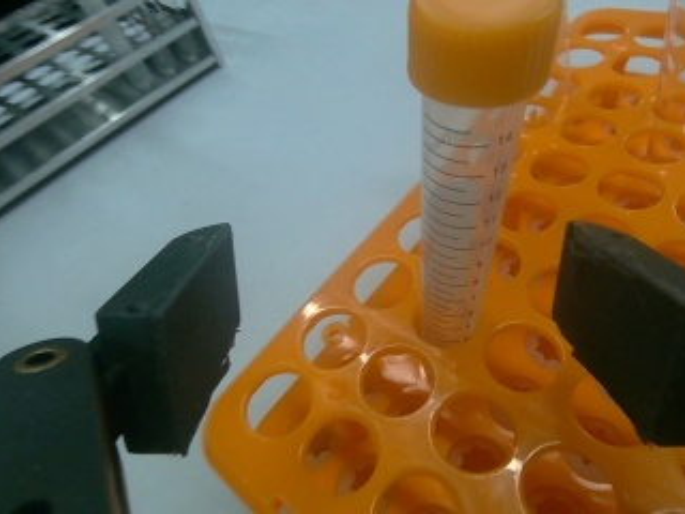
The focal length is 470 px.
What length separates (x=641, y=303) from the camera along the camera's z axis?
7.1 cm

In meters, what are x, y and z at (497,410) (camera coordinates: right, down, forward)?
(0.037, 0.036, 0.108)

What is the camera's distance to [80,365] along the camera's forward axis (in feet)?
0.215

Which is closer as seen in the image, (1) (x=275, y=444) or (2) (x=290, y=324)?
(1) (x=275, y=444)

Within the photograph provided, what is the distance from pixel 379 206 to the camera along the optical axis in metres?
0.232

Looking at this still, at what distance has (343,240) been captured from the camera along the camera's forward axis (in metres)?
0.223

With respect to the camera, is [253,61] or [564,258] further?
[253,61]

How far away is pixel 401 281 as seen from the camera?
140mm

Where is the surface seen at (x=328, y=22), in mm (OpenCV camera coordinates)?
(-11, -197, 389)

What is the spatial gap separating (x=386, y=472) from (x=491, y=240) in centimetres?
5.7

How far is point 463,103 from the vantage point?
0.064 meters

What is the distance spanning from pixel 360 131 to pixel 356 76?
0.221 ft

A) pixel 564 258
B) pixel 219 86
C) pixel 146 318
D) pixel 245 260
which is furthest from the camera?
pixel 219 86

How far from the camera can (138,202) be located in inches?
11.32

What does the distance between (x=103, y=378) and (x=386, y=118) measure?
0.242 metres

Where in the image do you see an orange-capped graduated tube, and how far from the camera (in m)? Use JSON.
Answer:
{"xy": [467, 193], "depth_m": 0.081}

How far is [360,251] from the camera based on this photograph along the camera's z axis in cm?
15.0
